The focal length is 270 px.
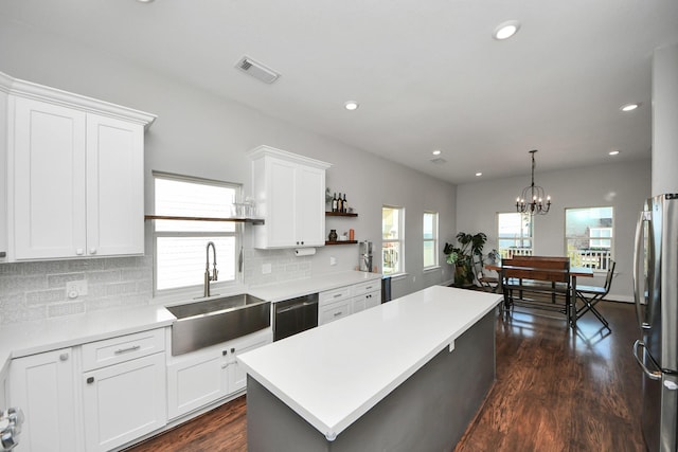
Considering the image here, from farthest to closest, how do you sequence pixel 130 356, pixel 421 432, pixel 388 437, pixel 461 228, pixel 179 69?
pixel 461 228 → pixel 179 69 → pixel 130 356 → pixel 421 432 → pixel 388 437

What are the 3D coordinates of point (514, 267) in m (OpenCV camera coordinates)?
(3.01, 0.71, 4.64)

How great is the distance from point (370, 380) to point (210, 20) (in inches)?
92.9

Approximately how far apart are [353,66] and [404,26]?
0.54 metres

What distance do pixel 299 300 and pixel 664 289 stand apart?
2590 mm

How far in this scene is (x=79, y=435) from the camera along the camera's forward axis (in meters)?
1.61

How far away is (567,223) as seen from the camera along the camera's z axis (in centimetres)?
622

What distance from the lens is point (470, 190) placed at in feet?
24.8

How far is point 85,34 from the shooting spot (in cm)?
195

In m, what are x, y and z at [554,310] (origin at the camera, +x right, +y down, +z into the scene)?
(3.41, 1.34, 4.27)

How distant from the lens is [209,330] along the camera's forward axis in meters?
2.09

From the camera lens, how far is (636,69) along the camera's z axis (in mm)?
2299

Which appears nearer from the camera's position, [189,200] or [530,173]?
[189,200]

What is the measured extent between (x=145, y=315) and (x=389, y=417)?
1870 millimetres

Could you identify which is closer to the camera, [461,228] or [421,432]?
[421,432]

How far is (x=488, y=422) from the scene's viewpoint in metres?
2.11

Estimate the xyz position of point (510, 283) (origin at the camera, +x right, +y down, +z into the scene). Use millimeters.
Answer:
(3491, 1167, 5520)

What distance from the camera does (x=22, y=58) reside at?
1.84 meters

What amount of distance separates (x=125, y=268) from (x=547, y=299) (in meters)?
7.36

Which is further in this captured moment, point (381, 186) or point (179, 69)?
point (381, 186)

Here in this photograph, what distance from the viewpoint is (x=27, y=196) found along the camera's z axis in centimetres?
162

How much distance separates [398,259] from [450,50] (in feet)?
13.3

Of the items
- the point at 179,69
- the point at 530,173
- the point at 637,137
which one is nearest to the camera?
the point at 179,69
